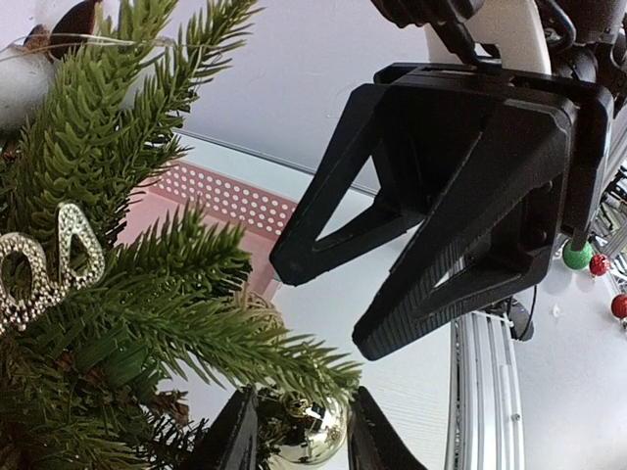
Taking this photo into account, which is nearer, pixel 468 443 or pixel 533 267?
pixel 533 267

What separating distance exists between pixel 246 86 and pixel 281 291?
426 mm

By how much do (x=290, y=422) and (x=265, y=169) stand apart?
1.843 ft

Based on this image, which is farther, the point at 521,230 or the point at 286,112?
the point at 286,112

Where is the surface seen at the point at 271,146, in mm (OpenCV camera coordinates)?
(-70, -180, 704)

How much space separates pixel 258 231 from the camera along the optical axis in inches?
19.67

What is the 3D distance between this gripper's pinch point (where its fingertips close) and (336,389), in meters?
0.016

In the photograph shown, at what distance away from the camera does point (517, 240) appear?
9.7 cm

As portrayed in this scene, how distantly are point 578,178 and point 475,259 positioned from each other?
0.047 m

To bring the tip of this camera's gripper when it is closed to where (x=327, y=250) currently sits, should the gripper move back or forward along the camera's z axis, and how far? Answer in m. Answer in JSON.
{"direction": "forward", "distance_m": 0.033}

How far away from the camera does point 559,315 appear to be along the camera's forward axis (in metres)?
0.502

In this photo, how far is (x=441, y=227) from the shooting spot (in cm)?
8.0

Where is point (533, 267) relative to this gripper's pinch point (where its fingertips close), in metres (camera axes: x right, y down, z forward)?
(0.079, -0.040, 0.003)

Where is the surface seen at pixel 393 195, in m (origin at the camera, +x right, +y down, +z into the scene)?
(0.037, -0.014, 0.137)

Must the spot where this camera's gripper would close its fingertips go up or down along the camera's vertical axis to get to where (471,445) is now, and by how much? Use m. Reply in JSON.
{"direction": "down", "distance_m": 0.209}

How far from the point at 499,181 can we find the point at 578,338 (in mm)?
659

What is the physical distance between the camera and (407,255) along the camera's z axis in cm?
8.4

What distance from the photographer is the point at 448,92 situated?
0.098 m

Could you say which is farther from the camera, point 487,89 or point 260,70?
point 260,70

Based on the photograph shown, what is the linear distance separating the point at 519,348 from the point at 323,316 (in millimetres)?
325

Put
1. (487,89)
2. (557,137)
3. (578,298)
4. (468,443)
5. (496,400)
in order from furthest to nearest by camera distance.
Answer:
(578,298) → (496,400) → (468,443) → (487,89) → (557,137)

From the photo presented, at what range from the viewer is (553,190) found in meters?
0.082

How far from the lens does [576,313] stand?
516mm

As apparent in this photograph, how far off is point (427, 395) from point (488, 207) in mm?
378

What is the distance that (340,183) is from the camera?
11.6 cm

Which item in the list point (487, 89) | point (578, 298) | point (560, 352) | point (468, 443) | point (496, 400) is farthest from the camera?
point (578, 298)

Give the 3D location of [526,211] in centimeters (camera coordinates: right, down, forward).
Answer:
(7.4, -0.6, 9.5)
